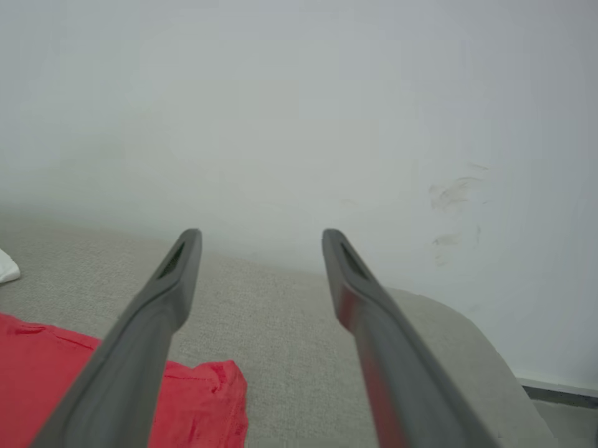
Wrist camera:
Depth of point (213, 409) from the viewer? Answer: approx. 227 millimetres
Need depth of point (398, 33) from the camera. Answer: approx. 473 millimetres
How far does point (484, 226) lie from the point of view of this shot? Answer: approx. 594 millimetres
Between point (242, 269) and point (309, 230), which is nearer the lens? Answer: point (242, 269)
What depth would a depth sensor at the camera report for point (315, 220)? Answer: approx. 596 millimetres
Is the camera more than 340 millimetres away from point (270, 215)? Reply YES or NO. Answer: YES
